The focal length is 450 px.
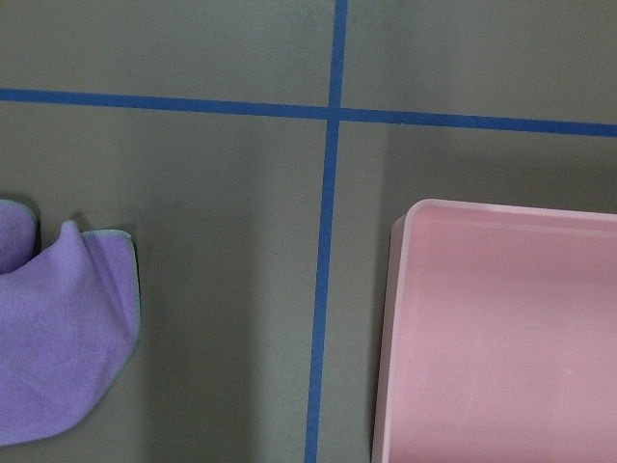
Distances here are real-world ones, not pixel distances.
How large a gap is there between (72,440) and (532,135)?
457mm

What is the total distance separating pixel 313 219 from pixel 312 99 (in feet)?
0.32

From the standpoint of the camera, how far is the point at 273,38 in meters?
0.36

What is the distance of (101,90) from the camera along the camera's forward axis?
1.204 ft

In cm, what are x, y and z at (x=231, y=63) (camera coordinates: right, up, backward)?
(-6.4, 13.6, -36.4)

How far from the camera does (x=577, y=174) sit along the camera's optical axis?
0.36m

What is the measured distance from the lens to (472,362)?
362 mm

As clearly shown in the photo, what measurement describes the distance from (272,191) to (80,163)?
16.1cm

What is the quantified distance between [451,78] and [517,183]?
0.329 feet

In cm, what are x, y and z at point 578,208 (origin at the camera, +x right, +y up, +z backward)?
(21.8, 1.7, -36.0)

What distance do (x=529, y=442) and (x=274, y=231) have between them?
27.1cm

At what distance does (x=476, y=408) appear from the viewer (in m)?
0.36

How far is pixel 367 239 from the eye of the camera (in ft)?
1.20

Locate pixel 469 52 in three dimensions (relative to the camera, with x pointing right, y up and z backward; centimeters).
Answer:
(12.9, 14.3, -35.9)

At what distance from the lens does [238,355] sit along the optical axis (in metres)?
0.37

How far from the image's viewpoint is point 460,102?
14.19 inches

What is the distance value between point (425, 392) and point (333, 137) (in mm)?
221

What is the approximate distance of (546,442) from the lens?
1.188 ft
